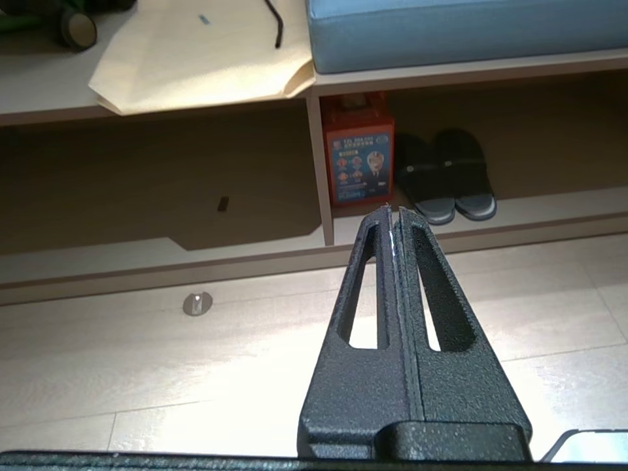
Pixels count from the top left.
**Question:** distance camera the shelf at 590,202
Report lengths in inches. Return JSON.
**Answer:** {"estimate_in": 33.7}

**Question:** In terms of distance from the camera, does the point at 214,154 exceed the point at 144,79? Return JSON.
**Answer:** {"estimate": true}

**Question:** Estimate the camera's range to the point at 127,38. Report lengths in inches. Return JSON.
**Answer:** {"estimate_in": 27.0}

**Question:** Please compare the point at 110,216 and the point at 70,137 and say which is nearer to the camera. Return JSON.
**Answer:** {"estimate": "point at 110,216"}

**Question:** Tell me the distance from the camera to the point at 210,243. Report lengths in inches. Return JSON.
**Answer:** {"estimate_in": 35.1}

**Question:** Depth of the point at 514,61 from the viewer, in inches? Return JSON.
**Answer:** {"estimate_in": 23.6}

